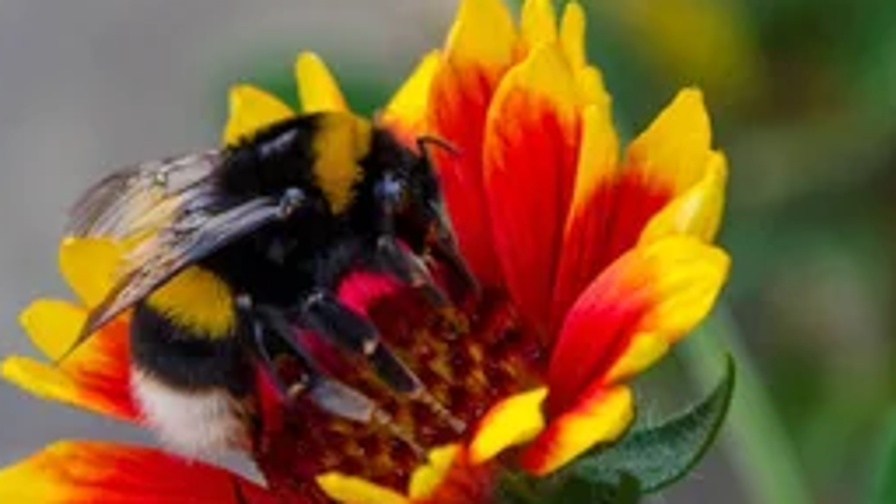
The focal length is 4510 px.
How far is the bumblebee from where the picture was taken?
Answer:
23.2 centimetres
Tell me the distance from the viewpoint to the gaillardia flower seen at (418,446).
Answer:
22.2 centimetres
